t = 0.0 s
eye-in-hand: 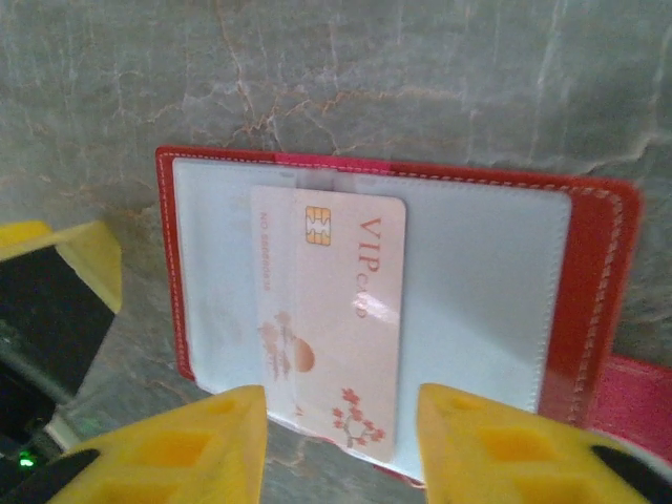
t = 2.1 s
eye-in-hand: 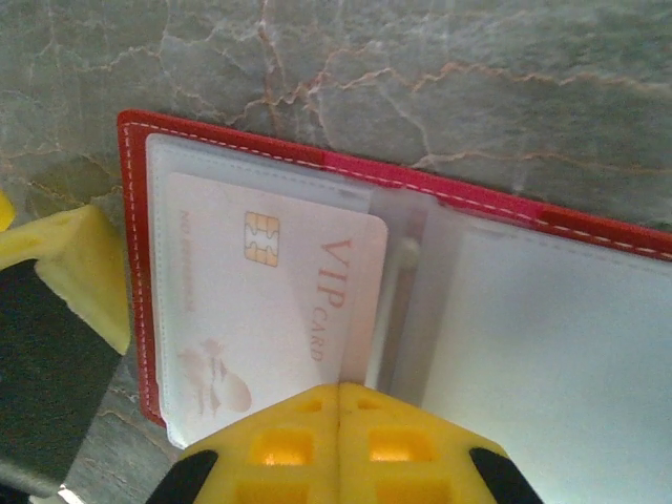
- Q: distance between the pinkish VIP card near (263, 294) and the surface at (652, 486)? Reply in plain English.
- The vector from the pinkish VIP card near (263, 294) to the surface at (652, 486) has a length of 8.8 cm.
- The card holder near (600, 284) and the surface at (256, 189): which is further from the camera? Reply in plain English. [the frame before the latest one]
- Given the card holder near (600, 284) and the surface at (256, 189), the farther one from the lens is the surface at (256, 189).
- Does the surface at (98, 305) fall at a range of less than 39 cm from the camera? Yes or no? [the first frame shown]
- yes
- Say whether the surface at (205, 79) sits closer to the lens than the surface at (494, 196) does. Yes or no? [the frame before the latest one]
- no
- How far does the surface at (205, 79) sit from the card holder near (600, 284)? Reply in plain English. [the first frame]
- The 3D distance between the card holder near (600, 284) and the surface at (205, 79) comes to 14.0 cm.
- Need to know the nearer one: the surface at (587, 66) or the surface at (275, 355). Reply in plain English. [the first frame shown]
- Checking the surface at (587, 66) against the surface at (275, 355), the one with less depth is the surface at (587, 66).
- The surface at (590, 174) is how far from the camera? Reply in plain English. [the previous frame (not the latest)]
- Along the camera's viewing axis, the surface at (590, 174) is 9.2 cm out.
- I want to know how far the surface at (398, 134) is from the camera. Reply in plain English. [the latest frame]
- The surface at (398, 134) appears at a camera distance of 8.0 cm.
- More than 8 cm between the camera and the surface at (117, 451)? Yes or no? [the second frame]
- yes
